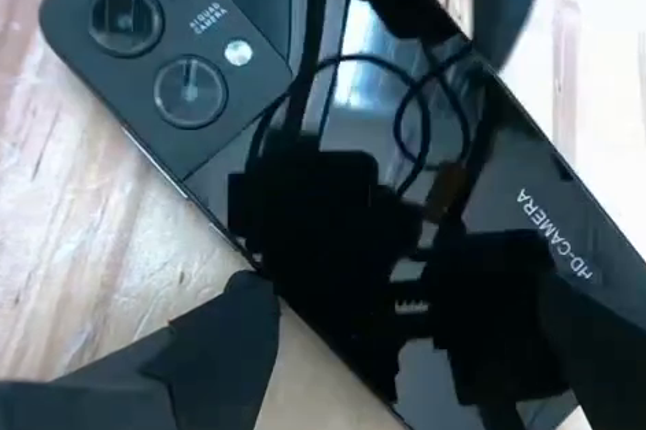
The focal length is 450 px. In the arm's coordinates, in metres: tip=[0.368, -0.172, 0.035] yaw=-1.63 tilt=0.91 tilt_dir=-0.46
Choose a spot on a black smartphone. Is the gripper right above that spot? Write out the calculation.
Black smartphone: at (387, 212)
Going straight down, the gripper lands at: (417, 294)
Offset right in the picture ≈ -0.011 m
Offset up in the picture ≈ 0.018 m
Picture right, in the arm's axes = (cos(yaw), sin(yaw)) = (cos(-1.63), sin(-1.63)) = (-0.059, -0.998)
Picture up, in the arm's axes = (-sin(yaw), cos(yaw)) = (0.998, -0.059)
Move = offset right × picture right + offset up × picture up = -0.011 × (-0.059, -0.998) + 0.018 × (0.998, -0.059) = (0.019, 0.010) m
New position = tip + move = (0.368, -0.172) + (0.019, 0.010) = (0.387, -0.162) m
Distance to move = √(0.019² + 0.010²) = 0.021 m
Lined up (within 0.02 m)? 0.021 ≥ 0.02, so no
